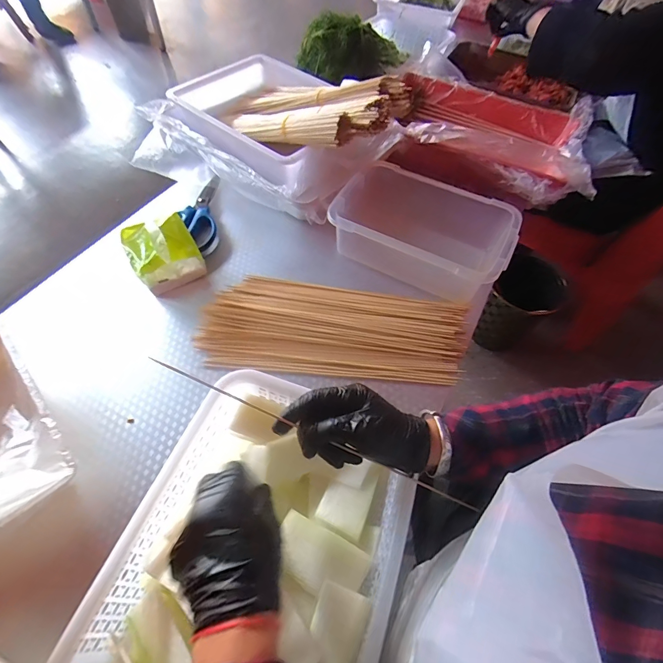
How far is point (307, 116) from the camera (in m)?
0.612
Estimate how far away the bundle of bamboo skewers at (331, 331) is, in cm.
54.2
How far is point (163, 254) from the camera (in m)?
0.528
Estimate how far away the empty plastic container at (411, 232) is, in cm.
61.8
